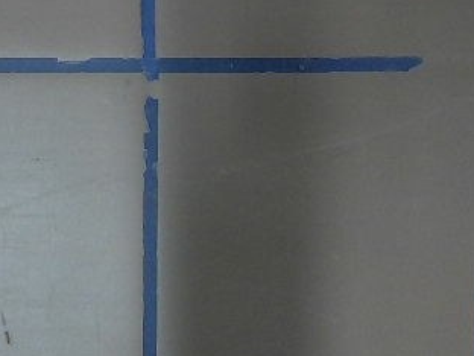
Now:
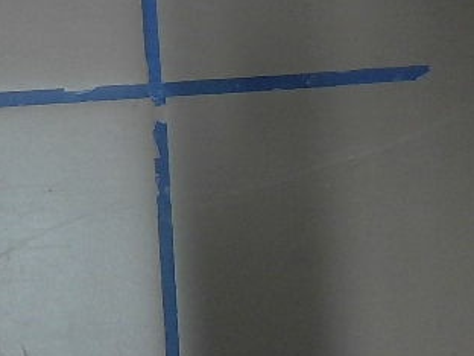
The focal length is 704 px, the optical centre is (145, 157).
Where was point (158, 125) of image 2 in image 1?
[150, 100]
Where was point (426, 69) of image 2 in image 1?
[419, 60]
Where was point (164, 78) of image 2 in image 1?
[159, 53]
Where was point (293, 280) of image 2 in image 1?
[275, 263]
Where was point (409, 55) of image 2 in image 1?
[403, 46]
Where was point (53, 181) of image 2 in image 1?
[42, 150]
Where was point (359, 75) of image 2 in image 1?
[352, 62]
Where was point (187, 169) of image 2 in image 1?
[176, 146]
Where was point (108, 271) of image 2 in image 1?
[91, 243]
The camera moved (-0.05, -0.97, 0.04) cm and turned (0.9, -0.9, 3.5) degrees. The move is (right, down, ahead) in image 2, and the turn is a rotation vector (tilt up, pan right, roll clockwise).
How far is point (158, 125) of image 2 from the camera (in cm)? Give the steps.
In image 1: (150, 100)
Lens distortion: small
Corrected for the turn = (150, 100) rotated by (-0.9, 0.9, -3.5) degrees = (158, 111)
Disparity in y = 111 − 125 = -14 px
Pixels from centre = 111 − 157 = -46 px
Depth = (focal length × move down − pixels from centre × move ahead) ÷ disparity = (704 × (-0.97) − (-46) × 0.04) ÷ (-14) = (-682.88 − (-1.84)) ÷ (-14) = -681.04 ÷ (-14) = 48.6 cm
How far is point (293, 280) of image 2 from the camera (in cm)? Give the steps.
In image 1: (275, 263)
Lens distortion: small
Corrected for the turn = (275, 263) rotated by (-0.9, 0.9, -3.5) degrees = (293, 266)
Disparity in y = 266 − 280 = -14 px
Pixels from centre = 266 − 157 = 109 px
Depth = (focal length × move down − pixels from centre × move ahead) ÷ disparity = (704 × (-0.97) − 109 × 0.04) ÷ (-14) = (-682.88 − 4.36) ÷ (-14) = -687.24 ÷ (-14) = 49.1 cm
